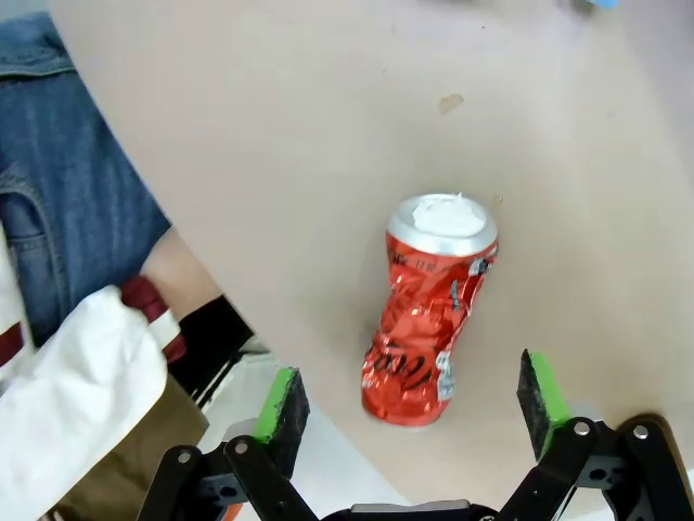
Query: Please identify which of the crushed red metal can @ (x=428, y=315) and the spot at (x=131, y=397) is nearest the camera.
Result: crushed red metal can @ (x=428, y=315)
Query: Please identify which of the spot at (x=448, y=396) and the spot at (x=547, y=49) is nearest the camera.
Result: spot at (x=547, y=49)
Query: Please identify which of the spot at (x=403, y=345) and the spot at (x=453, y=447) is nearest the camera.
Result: spot at (x=403, y=345)
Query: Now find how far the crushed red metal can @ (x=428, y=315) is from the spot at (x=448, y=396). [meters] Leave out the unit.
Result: 0.058
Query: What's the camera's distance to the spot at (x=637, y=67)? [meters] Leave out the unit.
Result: 0.140
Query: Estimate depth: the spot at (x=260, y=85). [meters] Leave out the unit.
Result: 0.195
